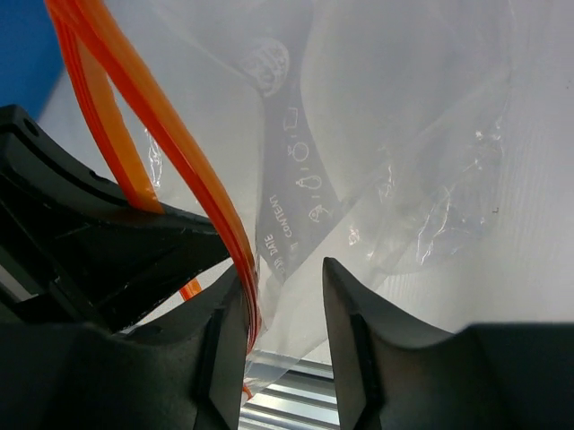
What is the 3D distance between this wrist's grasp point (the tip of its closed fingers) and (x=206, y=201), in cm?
4.9

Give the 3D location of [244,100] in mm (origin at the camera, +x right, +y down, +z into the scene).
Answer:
(-44, -114, 337)

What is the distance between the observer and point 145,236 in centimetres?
15.6

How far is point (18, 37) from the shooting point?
303 mm

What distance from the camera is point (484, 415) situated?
0.034 meters

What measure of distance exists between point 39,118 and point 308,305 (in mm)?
383

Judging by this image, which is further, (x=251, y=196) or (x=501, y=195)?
(x=251, y=196)

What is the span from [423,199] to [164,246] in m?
0.234

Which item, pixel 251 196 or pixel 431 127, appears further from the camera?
pixel 251 196

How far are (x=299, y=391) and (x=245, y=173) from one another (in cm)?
26.4

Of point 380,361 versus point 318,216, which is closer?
point 380,361

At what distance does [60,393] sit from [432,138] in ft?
1.028

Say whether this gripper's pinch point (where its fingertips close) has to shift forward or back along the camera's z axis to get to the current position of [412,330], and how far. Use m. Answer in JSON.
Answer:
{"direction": "back", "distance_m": 0.075}

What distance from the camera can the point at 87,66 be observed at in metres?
0.116

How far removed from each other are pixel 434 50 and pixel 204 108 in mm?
216

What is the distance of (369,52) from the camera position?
0.295 metres

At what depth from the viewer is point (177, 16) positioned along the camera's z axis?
0.334m

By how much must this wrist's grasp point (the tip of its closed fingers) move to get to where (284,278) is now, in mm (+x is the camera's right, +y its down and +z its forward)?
(-4, 43, 222)

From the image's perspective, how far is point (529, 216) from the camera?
29.3 cm

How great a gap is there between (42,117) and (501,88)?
1.579 ft

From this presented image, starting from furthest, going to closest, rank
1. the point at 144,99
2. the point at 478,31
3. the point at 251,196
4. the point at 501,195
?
the point at 251,196
the point at 501,195
the point at 478,31
the point at 144,99

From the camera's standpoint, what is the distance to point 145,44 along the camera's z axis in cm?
35.0

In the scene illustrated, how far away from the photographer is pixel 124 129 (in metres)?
0.139

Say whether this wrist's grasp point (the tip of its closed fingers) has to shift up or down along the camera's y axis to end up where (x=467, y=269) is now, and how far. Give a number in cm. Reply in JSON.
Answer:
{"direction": "down", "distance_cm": 2.7}

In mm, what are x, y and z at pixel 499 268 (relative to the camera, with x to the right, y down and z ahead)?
(186, 44, 311)

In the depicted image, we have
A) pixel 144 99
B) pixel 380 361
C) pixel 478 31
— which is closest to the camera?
pixel 380 361

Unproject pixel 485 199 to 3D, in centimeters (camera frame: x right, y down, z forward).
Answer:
(16.7, -1.7, 29.9)
